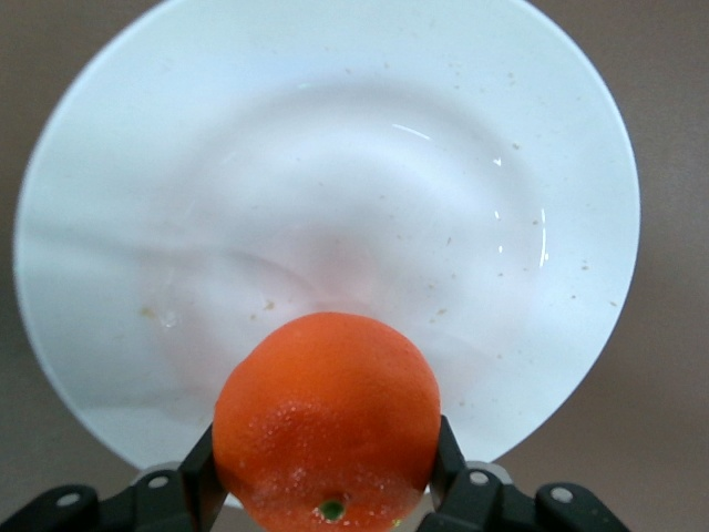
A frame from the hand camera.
Q: Please report the distance between the lens and the point at (296, 387). Report lengths in millimetres. No need to be exact. Don't use digits.
A: One hundred twenty-four millimetres
Q: What's the range from the camera to the point at (371, 22) in millimetres? No need to be exact. Don't use digits.
A: One hundred twenty-eight millimetres
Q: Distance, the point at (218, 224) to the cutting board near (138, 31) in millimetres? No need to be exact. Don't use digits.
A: Not in frame
